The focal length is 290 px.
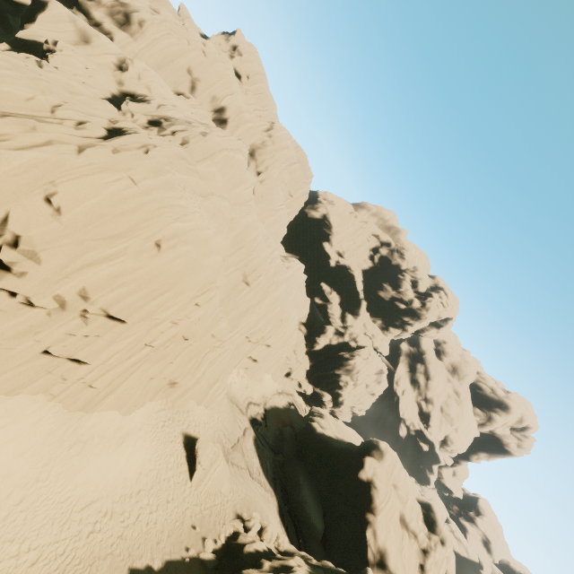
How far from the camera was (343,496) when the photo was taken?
30.2 meters

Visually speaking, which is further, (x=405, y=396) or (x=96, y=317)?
(x=405, y=396)

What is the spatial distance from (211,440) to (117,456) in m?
9.41

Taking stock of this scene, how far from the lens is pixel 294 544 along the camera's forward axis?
25281 mm

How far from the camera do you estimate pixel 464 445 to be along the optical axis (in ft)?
228

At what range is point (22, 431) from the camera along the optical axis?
39.0ft

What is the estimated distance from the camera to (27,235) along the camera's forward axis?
1028cm

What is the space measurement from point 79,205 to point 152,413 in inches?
589

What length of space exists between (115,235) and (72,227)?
1.47 metres

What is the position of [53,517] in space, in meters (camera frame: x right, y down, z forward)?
(-9.72, 9.57, 11.95)

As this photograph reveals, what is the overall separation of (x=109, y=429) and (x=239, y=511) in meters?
12.1

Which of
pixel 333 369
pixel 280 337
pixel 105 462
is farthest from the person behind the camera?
pixel 333 369

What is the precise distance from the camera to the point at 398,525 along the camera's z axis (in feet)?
90.2

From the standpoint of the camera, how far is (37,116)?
41.0ft

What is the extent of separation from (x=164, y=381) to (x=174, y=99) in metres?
24.3

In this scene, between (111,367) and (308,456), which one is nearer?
(111,367)

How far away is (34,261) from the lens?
10242mm

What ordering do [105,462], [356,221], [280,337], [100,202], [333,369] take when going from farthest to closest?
[356,221], [333,369], [280,337], [105,462], [100,202]

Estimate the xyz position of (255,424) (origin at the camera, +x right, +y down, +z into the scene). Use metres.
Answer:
(-3.63, 15.68, 32.69)

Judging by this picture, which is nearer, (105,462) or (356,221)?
(105,462)

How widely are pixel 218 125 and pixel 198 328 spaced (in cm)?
3040

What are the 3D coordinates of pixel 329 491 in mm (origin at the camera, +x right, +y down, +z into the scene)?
(4632, 22281, 31203)

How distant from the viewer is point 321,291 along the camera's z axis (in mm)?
58469
